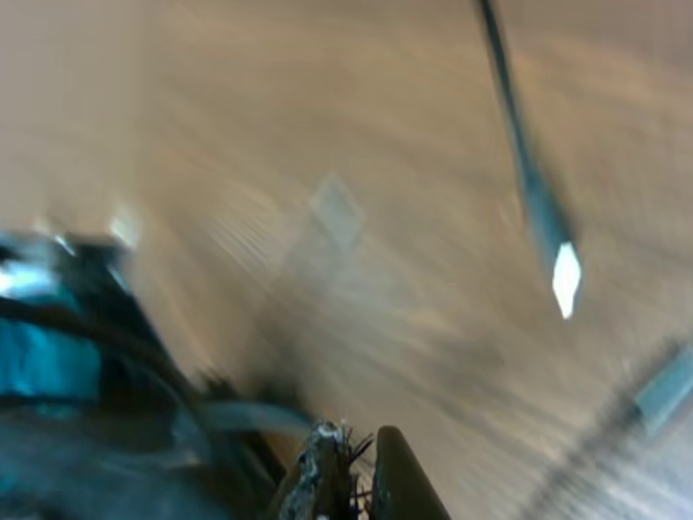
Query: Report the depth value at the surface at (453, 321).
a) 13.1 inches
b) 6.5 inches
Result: a
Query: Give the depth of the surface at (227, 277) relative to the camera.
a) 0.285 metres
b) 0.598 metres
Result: b
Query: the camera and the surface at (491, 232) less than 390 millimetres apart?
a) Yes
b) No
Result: a
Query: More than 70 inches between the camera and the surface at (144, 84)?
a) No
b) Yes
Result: a
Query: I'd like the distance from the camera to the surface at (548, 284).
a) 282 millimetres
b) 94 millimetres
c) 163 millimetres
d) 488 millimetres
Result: a
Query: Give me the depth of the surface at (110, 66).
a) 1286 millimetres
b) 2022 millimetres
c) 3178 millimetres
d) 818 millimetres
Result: d
